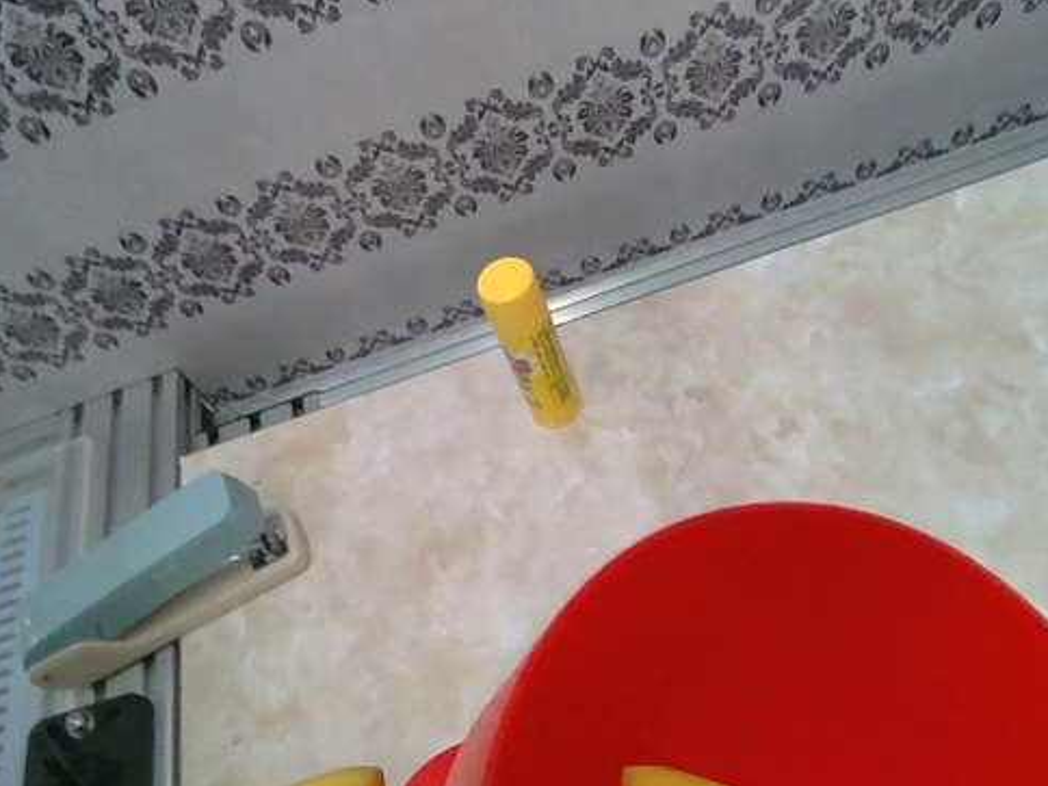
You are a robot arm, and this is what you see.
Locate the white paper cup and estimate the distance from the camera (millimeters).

I can't tell, because I don't see any white paper cup.

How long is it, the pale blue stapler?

140 mm

